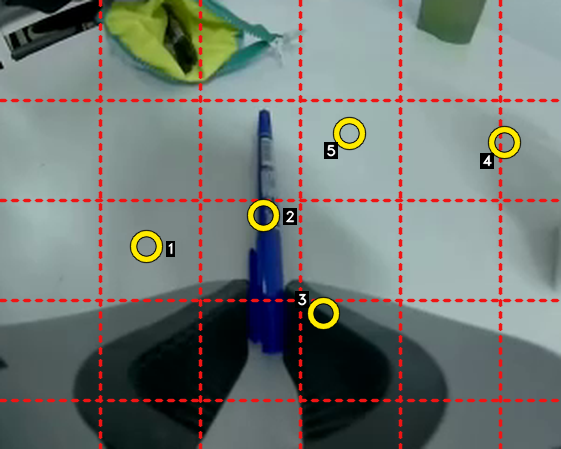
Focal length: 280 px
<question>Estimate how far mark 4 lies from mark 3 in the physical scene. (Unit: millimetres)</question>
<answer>approximately 185 mm</answer>
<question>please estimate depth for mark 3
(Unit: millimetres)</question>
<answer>approximately 93 mm</answer>
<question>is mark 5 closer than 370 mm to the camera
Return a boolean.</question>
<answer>true</answer>
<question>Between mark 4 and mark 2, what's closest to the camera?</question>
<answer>mark 2</answer>
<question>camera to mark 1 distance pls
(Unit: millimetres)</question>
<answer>approximately 135 mm</answer>
